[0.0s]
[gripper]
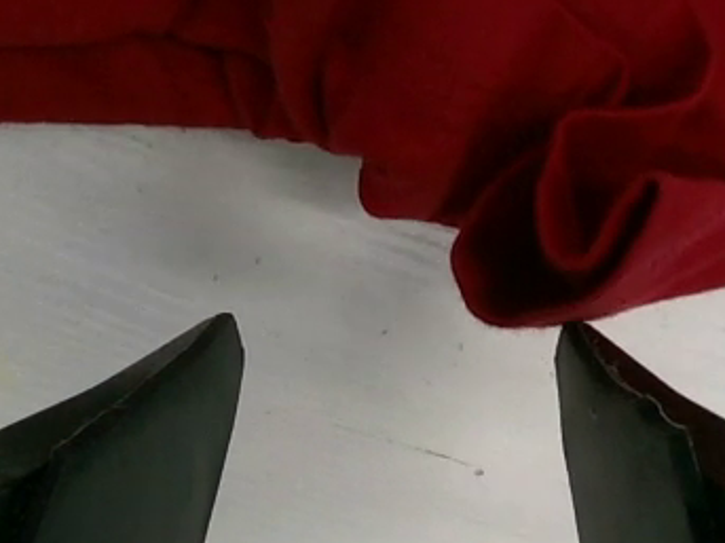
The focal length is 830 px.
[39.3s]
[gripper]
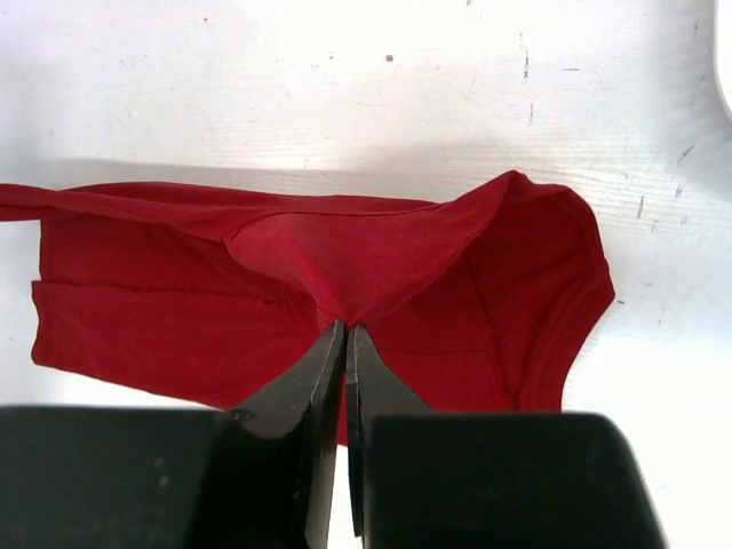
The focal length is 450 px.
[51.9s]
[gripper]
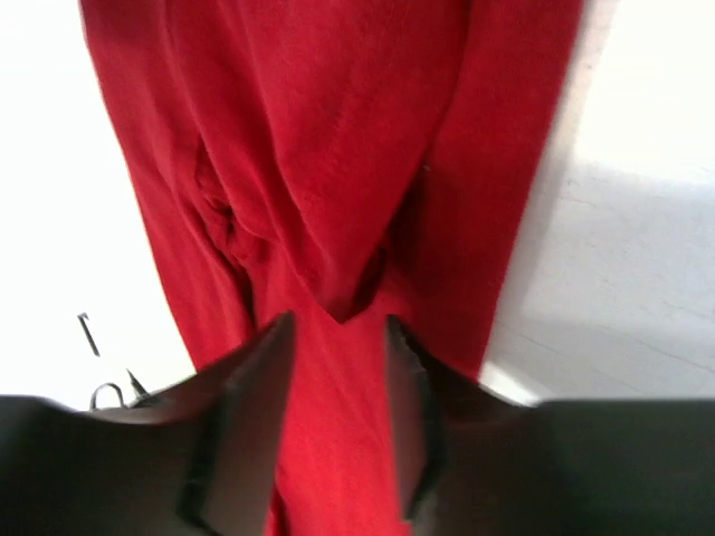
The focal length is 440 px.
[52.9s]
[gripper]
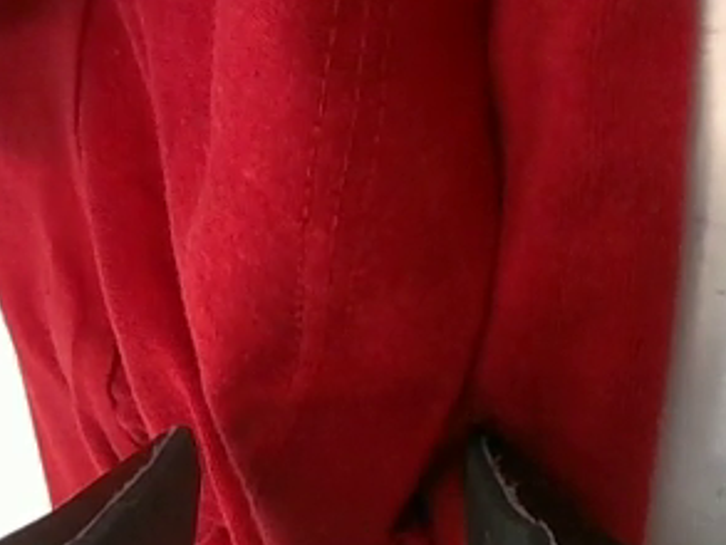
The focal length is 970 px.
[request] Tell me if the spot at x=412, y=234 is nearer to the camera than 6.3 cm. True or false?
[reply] false
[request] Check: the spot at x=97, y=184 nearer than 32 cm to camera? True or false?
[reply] true
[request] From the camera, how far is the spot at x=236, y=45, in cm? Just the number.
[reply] 12.3
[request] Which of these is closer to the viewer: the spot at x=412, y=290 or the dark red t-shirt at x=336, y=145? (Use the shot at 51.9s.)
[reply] dark red t-shirt at x=336, y=145
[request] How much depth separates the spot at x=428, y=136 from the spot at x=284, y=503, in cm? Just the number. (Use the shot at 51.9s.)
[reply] 24.2
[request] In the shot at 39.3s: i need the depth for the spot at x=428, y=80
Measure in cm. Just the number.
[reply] 36.4
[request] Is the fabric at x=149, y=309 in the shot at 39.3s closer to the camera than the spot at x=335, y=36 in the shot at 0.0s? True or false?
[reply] false
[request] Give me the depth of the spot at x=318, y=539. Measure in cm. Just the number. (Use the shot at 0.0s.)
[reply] 22.9
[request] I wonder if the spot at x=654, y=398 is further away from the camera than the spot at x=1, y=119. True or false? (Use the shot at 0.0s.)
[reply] false
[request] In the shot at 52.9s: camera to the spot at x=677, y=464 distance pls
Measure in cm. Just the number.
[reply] 11.7
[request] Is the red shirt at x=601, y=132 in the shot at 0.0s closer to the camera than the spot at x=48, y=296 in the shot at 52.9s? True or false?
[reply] true
